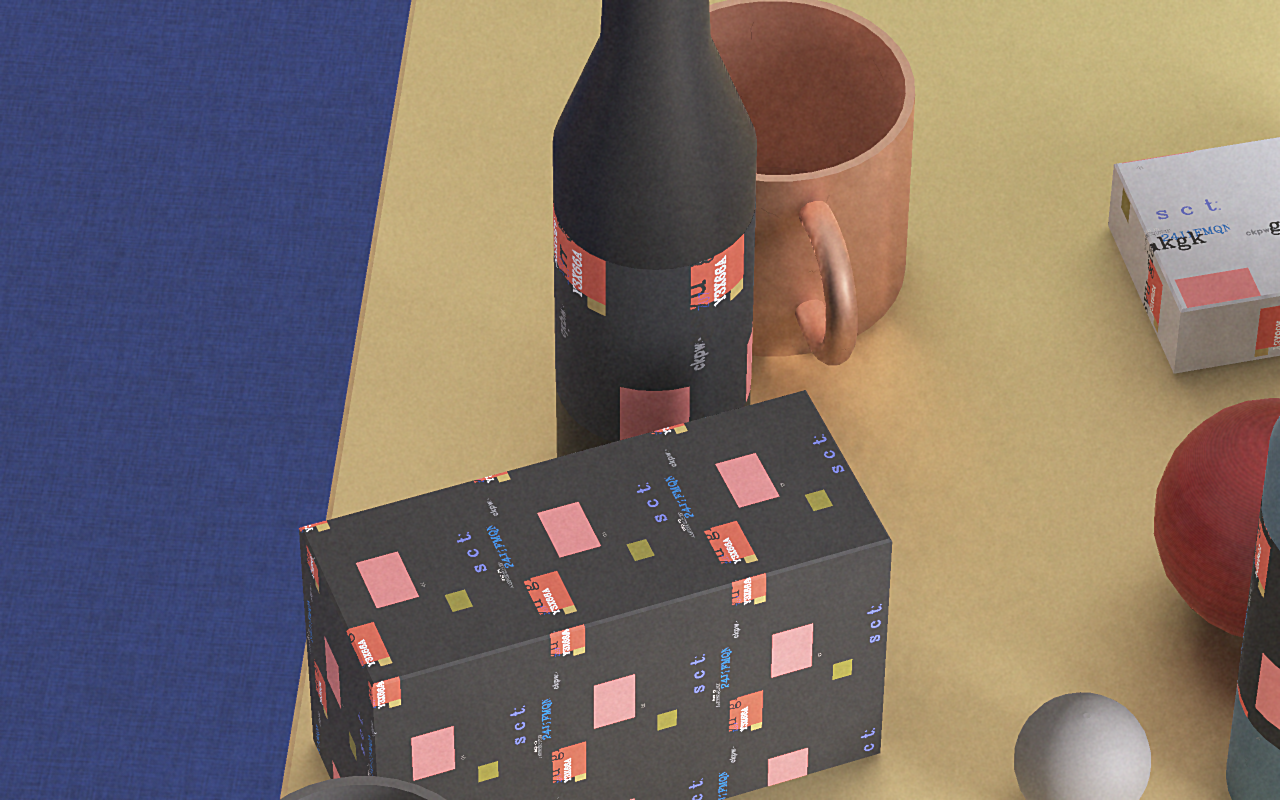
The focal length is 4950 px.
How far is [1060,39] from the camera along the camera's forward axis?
169.2cm

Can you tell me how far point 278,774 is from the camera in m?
2.27

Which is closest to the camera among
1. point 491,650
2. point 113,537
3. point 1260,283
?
point 491,650

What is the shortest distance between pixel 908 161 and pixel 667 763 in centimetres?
23.8

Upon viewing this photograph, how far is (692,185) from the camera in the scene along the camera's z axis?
142.8 centimetres

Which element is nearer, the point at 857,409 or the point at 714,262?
the point at 714,262

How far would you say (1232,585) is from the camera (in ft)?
4.79

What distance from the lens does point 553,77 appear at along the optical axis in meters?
1.68

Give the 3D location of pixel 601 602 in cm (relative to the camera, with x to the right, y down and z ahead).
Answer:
(-1.1, 5.7, 138.3)

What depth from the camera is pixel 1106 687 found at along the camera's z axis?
4.873ft

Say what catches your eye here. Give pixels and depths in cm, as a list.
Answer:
- box (609, 620): 137.9 cm

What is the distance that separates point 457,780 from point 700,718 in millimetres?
74

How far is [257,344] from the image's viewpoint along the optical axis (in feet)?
8.09

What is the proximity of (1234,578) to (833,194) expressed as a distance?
7.18 inches

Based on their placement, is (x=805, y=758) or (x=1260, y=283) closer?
(x=805, y=758)

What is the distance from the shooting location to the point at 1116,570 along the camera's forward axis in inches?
59.80

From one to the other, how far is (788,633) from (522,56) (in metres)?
0.34

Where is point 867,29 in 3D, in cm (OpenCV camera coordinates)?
(7.3, -11.8, 158.1)
